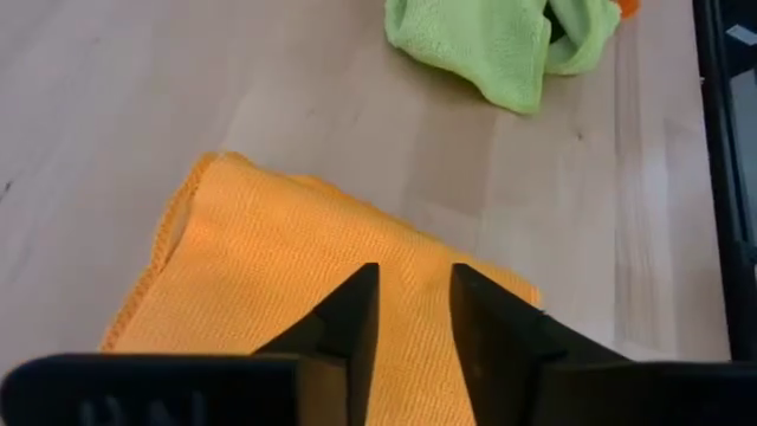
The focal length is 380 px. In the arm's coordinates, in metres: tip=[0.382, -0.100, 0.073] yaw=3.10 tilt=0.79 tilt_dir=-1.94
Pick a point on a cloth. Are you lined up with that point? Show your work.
Cloth: at (266, 237)
Where the gripper would land if lowered straight down: (353, 317)
Gap right in the image ≈ -0.042 m
Gap up in the image ≈ 0.027 m
Image right, in the arm's axes = (cos(yaw), sin(yaw)) = (cos(3.10), sin(3.10)) = (-0.999, 0.042)
Image up, in the arm's axes = (-sin(yaw), cos(yaw)) = (-0.042, -0.999)
Move = gap right * image right + gap up * image up = -0.042 * (-0.999, 0.042) + 0.027 * (-0.042, -0.999) = (0.041, -0.029) m
Target = tip + move = (0.382, -0.100) + (0.041, -0.029) = (0.423, -0.129) m
Distance to move = sqrt(0.041^2 + (-0.029)^2) = 0.050 m
Lined up (within 0.02 m)? 0.050 >= 0.02, so no
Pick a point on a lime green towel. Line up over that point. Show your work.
Lime green towel: at (477, 37)
Where the gripper would land if lowered straight down: (353, 317)
Gap right in the image ≈ 0.065 m
Gap up in the image ≈ 0.165 m
Image right, in the arm's axes = (cos(yaw), sin(yaw)) = (cos(3.10), sin(3.10)) = (-0.999, 0.042)
Image up, in the arm's axes = (-sin(yaw), cos(yaw)) = (-0.042, -0.999)
Move = gap right * image right + gap up * image up = 0.065 * (-0.999, 0.042) + 0.165 * (-0.042, -0.999) = (-0.072, -0.162) m
Target = tip + move = (0.382, -0.100) + (-0.072, -0.162) = (0.310, -0.262) m
Distance to move = sqrt((-0.072)^2 + (-0.162)^2) = 0.177 m
Lined up to begin with (within 0.02 m)? 0.177 >= 0.02, so no
